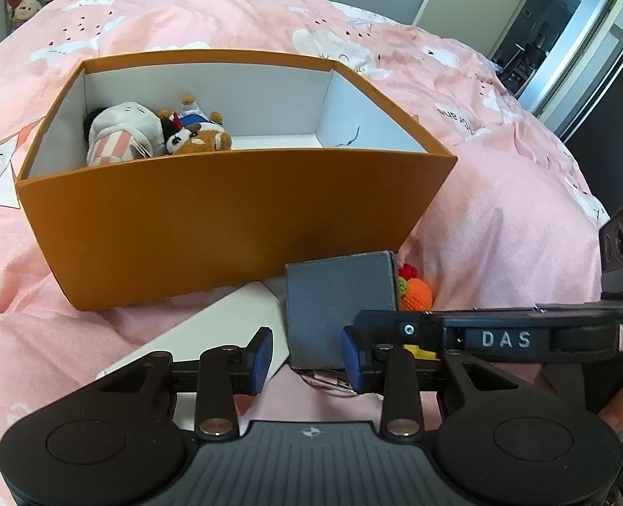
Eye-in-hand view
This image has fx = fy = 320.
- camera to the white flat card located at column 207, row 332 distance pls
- 0.186 m.
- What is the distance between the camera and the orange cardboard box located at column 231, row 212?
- 0.177 m.
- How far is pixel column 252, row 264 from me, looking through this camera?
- 0.225 m.
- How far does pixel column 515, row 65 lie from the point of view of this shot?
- 3.154 m.
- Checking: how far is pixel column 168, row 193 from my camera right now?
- 0.146 m.
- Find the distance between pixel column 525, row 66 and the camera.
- 3.004 m.
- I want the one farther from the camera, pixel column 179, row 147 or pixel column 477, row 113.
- Pixel column 477, row 113.
